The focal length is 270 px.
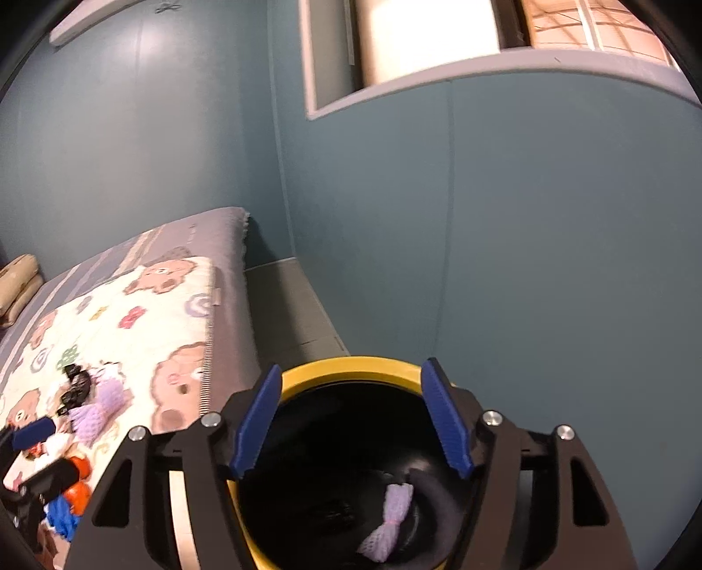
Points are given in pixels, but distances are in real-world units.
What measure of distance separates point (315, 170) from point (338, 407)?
807 mm

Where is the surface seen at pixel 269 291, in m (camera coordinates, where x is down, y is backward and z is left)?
(-0.038, -1.511, 0.474)

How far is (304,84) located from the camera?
2.268 ft

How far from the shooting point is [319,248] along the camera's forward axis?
3.534ft

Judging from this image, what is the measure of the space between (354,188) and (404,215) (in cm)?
21.9

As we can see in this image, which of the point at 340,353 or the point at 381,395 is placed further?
the point at 340,353

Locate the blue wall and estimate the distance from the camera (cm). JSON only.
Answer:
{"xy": [527, 263], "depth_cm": 22.8}

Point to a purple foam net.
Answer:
(391, 522)

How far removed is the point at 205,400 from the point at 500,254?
0.406m

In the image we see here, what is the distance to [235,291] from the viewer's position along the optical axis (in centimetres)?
69.2

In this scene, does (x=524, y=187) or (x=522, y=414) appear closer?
(x=524, y=187)

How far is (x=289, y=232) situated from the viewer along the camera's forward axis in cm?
176.1

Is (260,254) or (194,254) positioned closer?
(194,254)

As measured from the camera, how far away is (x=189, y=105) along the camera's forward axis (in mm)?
1071

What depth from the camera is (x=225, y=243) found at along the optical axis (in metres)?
0.939

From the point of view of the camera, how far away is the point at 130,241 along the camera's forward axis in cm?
122.8

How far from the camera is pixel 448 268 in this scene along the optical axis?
1.176ft

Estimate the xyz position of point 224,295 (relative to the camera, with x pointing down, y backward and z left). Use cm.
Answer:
(-0.6, -61.6, 31.2)

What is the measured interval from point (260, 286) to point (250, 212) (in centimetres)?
48.6
